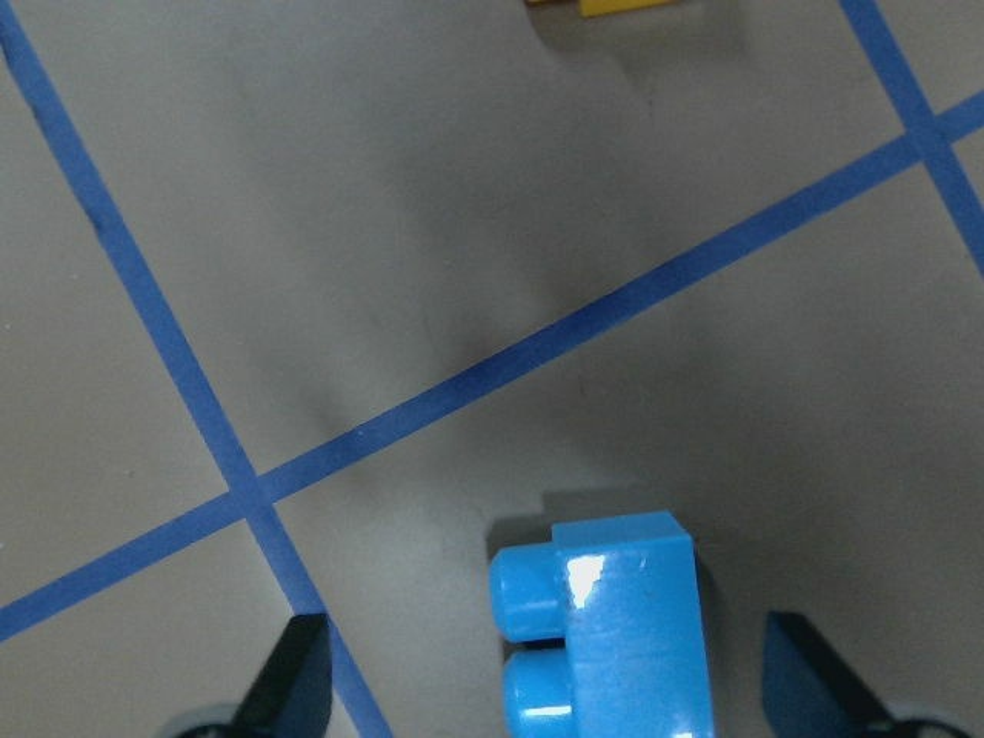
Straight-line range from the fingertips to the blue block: 32 mm.
